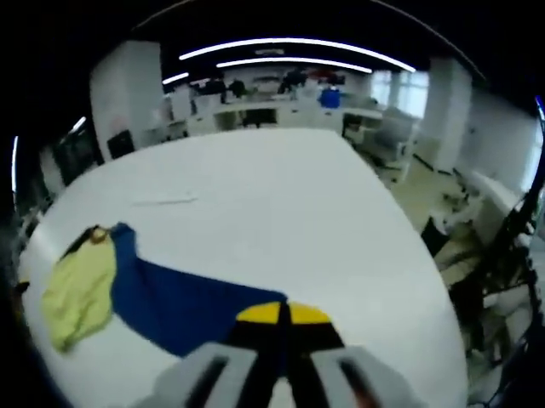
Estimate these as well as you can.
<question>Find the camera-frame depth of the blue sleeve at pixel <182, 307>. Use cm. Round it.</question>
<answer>That's 17 cm.</answer>
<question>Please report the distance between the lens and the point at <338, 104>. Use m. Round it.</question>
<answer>I'd say 1.87 m.</answer>
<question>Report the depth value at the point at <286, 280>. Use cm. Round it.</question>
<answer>Roughly 22 cm.</answer>
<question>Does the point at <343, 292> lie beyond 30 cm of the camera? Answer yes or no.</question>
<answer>no</answer>
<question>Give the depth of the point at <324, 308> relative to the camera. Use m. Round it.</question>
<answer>That's 0.19 m.</answer>
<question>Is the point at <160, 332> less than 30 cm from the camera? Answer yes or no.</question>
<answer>yes</answer>
